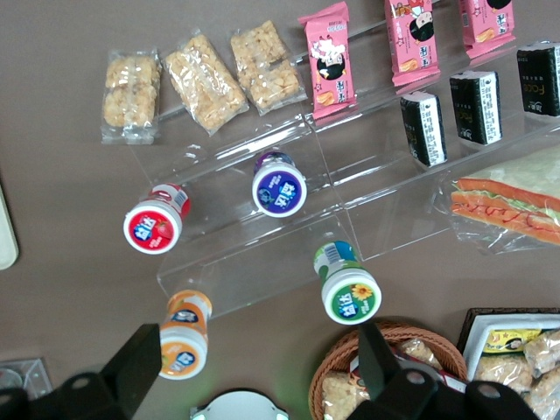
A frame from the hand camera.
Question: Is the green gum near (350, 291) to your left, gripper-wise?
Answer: Nope

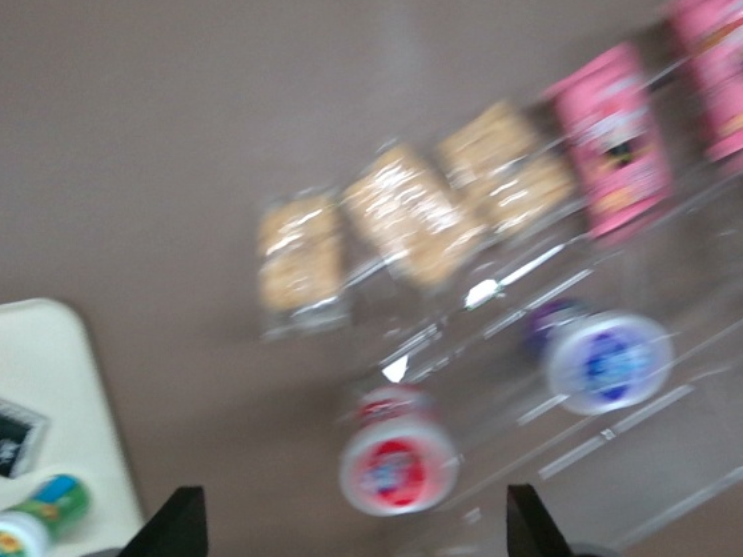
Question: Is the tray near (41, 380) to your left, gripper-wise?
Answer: Yep

